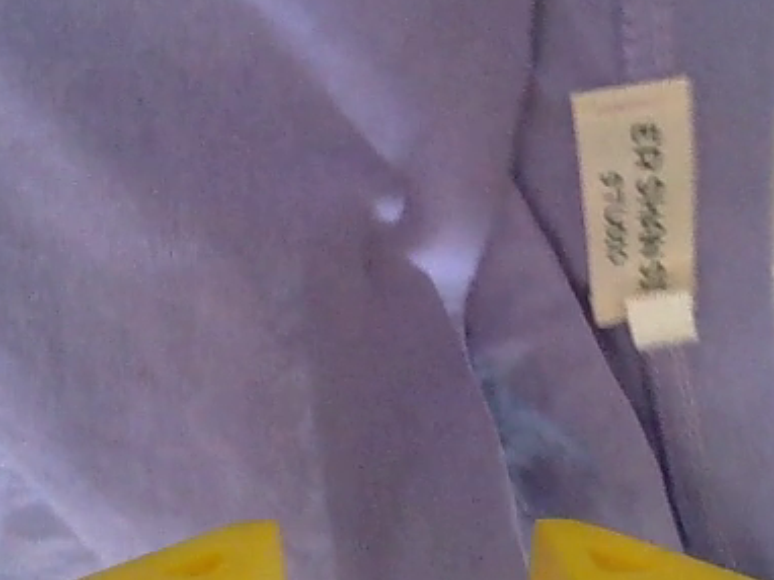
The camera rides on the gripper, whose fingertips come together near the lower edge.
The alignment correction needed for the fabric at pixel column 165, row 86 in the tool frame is 3.9 cm left and 4.1 cm up.
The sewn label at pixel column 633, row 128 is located 7.1 cm from the end effector's fingertips.
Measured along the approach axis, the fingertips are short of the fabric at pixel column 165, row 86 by 6.1 cm.
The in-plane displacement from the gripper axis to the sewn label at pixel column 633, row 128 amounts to 3.5 cm right and 3.7 cm up.
